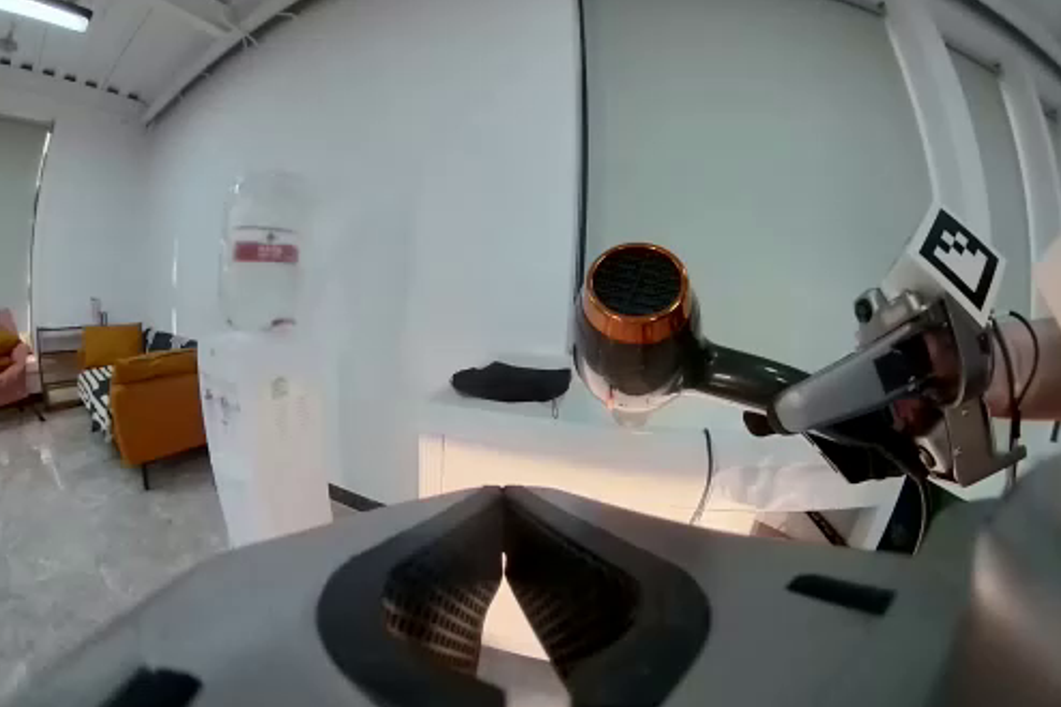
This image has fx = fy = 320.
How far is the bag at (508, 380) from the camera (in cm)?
79.1
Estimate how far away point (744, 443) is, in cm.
42.7
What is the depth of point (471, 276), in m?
1.049
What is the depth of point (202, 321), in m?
1.565
